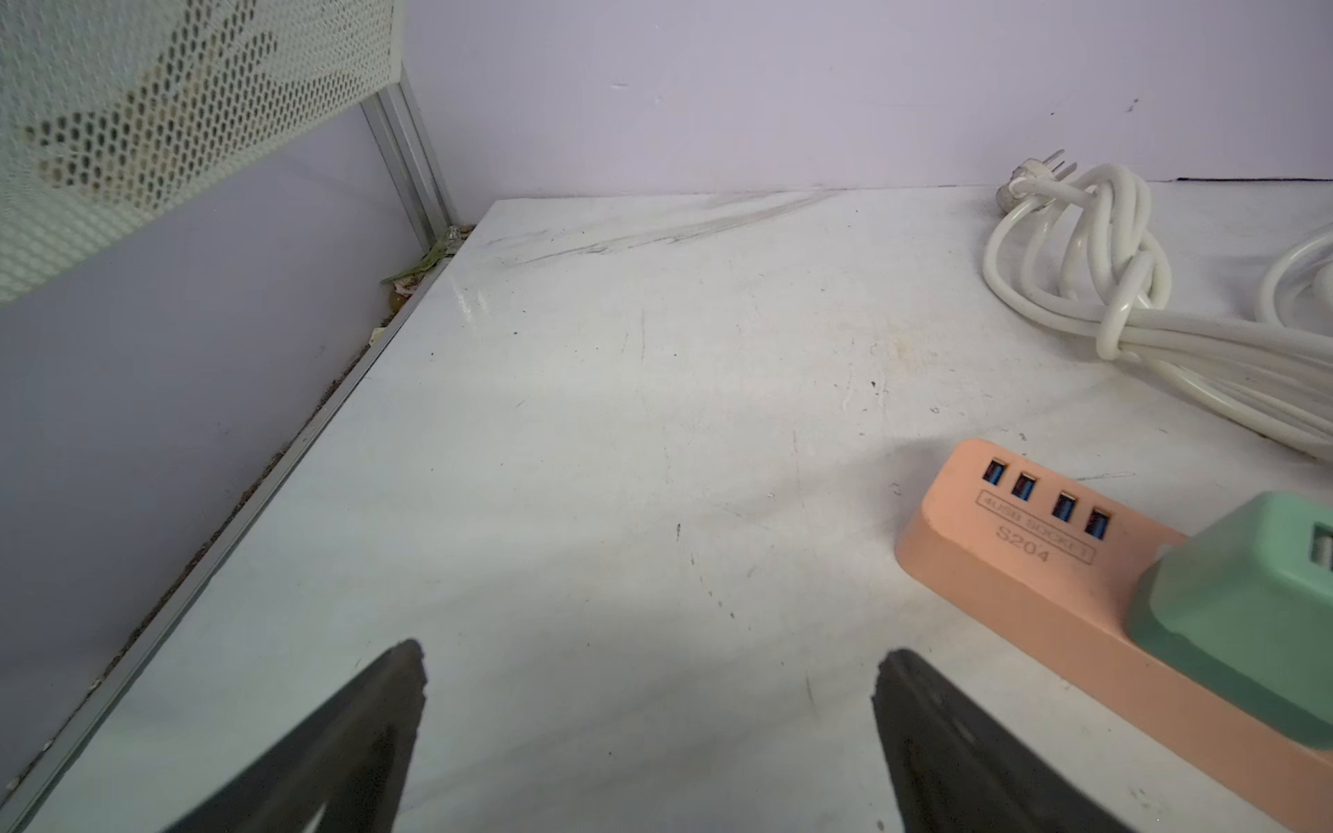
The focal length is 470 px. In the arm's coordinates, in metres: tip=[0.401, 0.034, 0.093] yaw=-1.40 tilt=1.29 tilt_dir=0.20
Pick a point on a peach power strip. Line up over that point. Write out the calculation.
Peach power strip: pixel (1020, 545)
Spot straight below the gripper: (678, 770)
Offset right in the image ~ 0.118 m
Offset up in the image ~ 0.050 m
Image right, in the arm's axes = (cos(yaw), sin(yaw)) = (cos(-1.40), sin(-1.40)) = (0.170, -0.985)
Image up, in the arm's axes = (-sin(yaw), cos(yaw)) = (0.985, 0.170)
Move = offset right * image right + offset up * image up = 0.118 * (0.170, -0.985) + 0.050 * (0.985, 0.170) = (0.069, -0.108) m
New position = tip + move = (0.401, 0.034) + (0.069, -0.108) = (0.470, -0.074) m
Length of the move = sqrt(0.069**2 + (-0.108)**2) = 0.128 m
Lined up before moving (within 0.02 m)? 0.128 >= 0.02, so no
